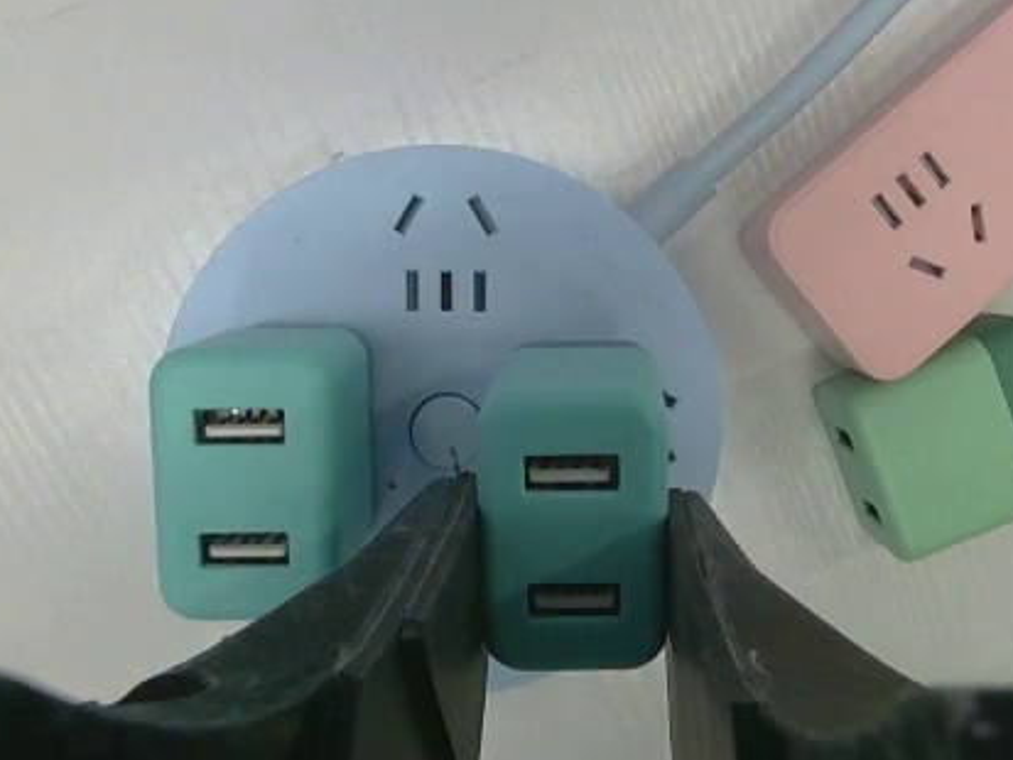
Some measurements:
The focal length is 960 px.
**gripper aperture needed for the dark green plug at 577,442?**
2.4 centimetres

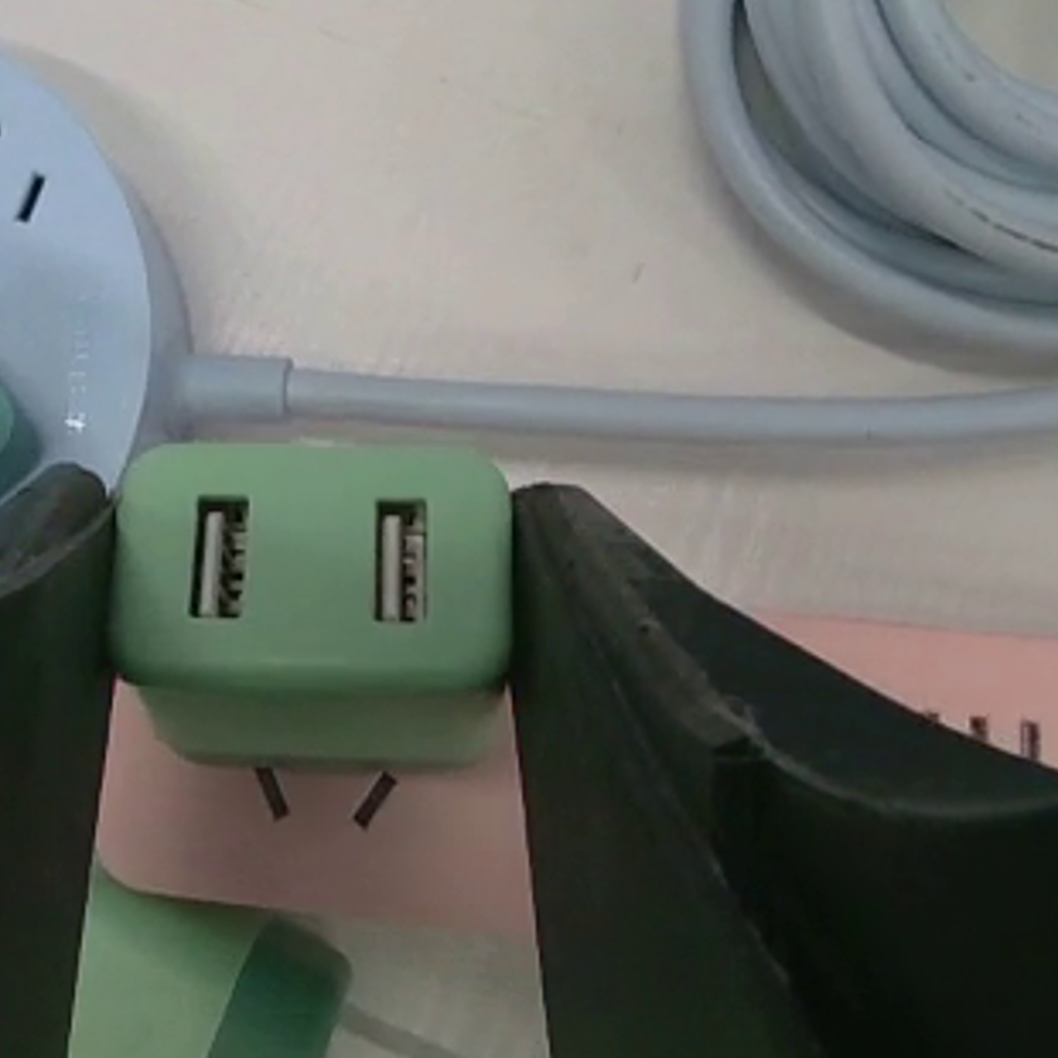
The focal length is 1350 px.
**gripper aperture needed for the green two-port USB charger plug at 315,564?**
3.8 centimetres

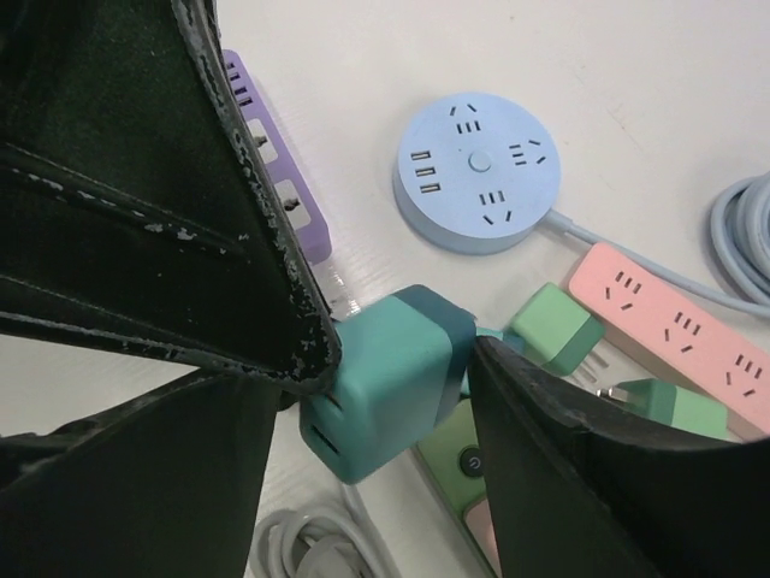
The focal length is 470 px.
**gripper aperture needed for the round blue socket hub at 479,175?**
10.6 centimetres

